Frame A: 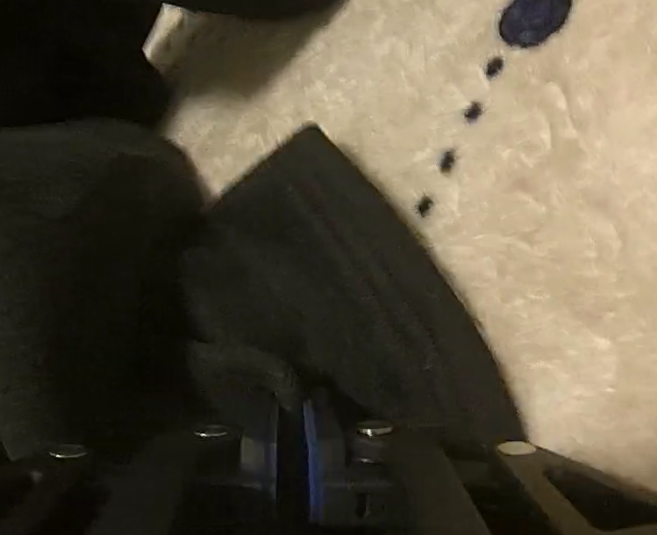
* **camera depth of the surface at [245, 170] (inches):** 9.2
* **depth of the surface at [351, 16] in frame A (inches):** 8.6
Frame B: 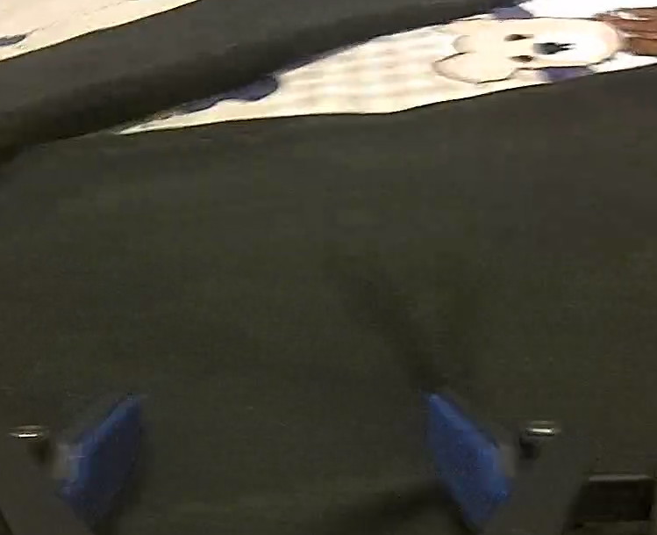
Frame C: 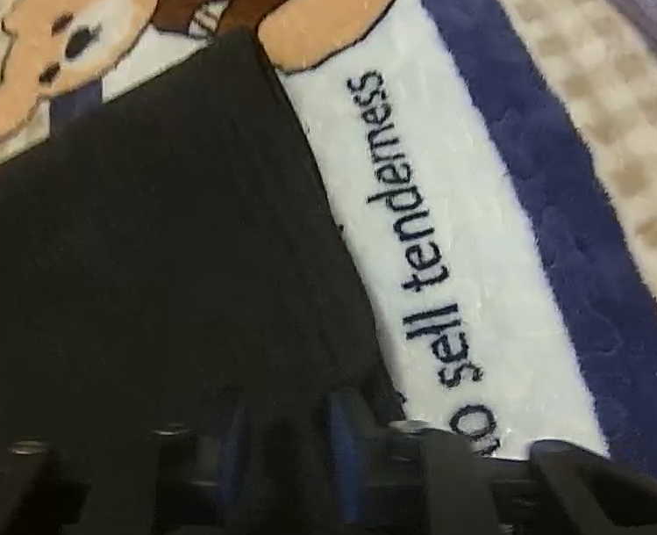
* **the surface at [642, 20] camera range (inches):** 8.6
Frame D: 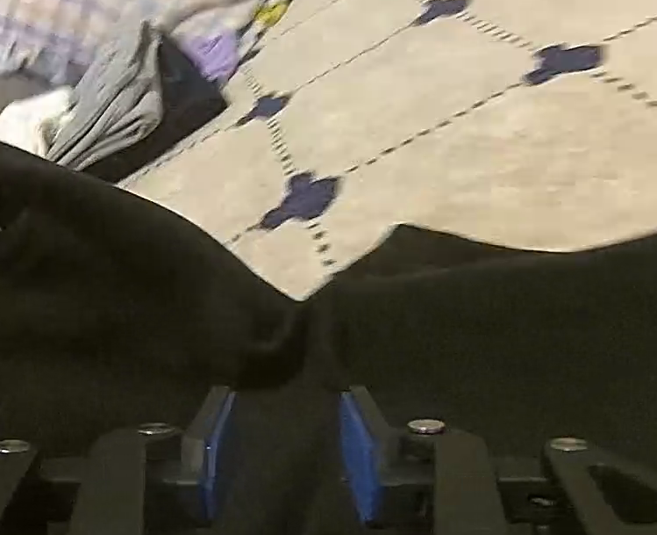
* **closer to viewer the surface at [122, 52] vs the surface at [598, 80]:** surface at [598, 80]
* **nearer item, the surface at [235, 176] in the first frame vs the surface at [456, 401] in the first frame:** surface at [456, 401] in the first frame
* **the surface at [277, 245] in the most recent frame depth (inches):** 16.6
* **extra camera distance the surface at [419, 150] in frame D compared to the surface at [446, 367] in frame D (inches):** 7.7
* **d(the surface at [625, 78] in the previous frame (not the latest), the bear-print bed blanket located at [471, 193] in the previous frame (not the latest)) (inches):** 3.0
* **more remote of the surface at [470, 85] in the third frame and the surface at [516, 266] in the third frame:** surface at [470, 85] in the third frame
